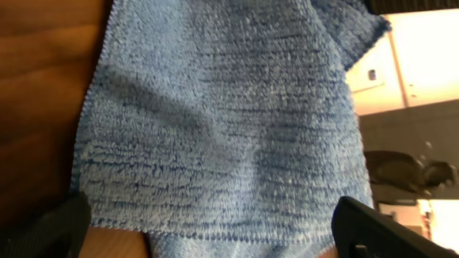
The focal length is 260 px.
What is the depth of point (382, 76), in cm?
339.9
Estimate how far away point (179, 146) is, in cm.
12.6
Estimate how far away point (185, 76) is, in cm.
14.3
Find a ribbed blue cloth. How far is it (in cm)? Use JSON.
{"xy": [218, 161], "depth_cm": 13.2}
